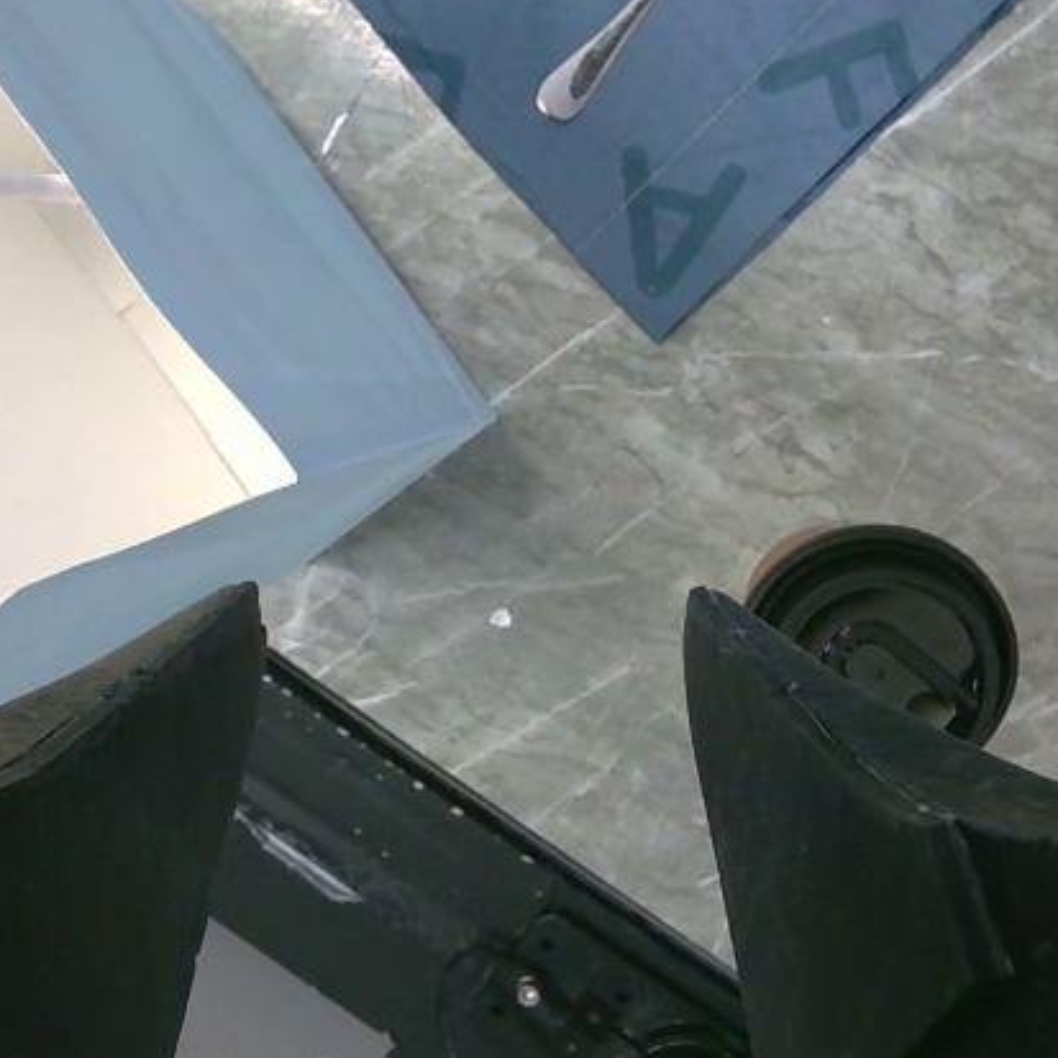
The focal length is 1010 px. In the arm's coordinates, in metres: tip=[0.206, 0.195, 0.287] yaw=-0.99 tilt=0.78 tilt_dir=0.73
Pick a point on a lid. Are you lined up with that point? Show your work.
Lid: pixel (885, 603)
Spot straight below the gripper: (598, 466)
Gap right in the picture ≈ 0.097 m
Gap up in the picture ≈ -0.035 m
Picture right, in the arm's axes = (cos(yaw), sin(yaw)) = (cos(-0.99), sin(-0.99)) = (0.549, -0.836)
Picture up, in the arm's axes = (-sin(yaw), cos(yaw)) = (0.836, 0.549)
Move = gap right × picture right + gap up × picture up = 0.097 × (0.549, -0.836) + (-0.035) × (0.836, 0.549) = (0.024, -0.100) m
Goal = tip + move = (0.206, 0.195) + (0.024, -0.100) = (0.230, 0.095) m
Length of the move = √(0.024² + (-0.100)²) = 0.103 m
Lined up (within 0.02 m)? 0.103 ≥ 0.02, so no
